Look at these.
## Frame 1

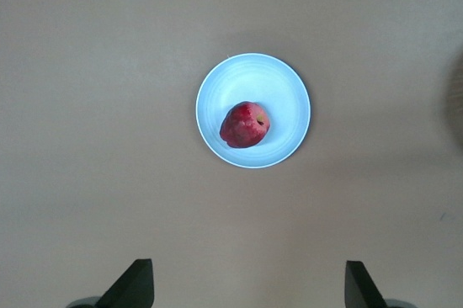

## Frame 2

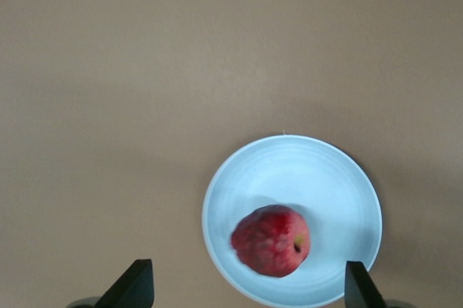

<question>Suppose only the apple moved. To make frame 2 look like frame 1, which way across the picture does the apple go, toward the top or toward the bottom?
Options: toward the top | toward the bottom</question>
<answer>toward the top</answer>
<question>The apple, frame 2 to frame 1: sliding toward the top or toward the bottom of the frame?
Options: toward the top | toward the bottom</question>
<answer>toward the top</answer>
